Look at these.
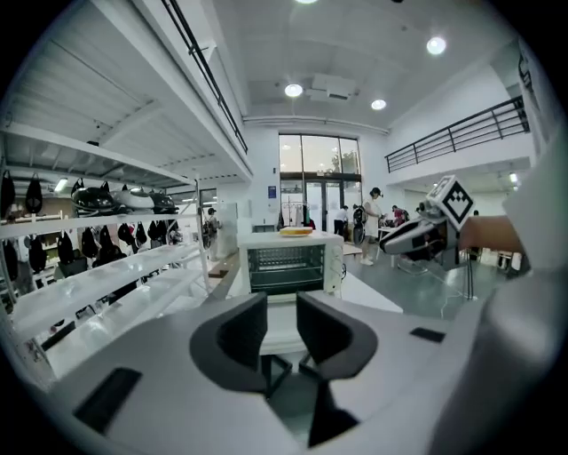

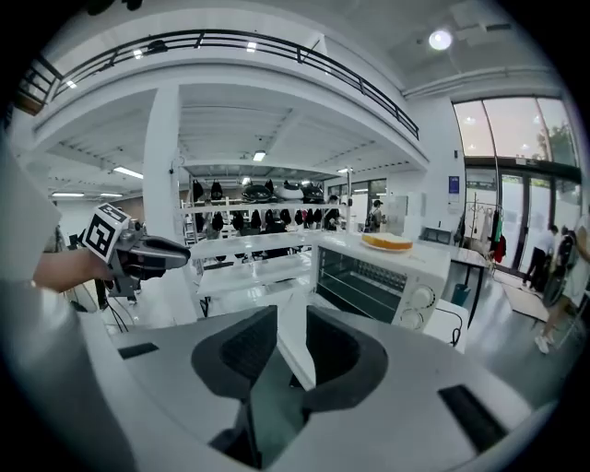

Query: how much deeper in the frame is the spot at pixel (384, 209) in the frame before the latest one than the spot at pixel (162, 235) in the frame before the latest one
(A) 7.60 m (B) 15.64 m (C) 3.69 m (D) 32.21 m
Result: C
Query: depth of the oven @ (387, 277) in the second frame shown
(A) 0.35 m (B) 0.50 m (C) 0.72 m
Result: B
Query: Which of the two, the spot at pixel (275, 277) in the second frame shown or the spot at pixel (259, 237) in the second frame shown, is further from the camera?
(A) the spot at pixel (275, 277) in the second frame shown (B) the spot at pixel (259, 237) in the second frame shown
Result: B
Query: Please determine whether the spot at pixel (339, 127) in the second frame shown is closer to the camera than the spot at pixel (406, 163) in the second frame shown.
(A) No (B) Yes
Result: B
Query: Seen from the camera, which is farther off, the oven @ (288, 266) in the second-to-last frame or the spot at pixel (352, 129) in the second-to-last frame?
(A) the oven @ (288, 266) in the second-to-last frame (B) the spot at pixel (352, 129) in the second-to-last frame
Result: B
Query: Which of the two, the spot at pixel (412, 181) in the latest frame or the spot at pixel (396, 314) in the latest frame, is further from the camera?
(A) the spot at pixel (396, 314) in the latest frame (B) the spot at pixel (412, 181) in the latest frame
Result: B
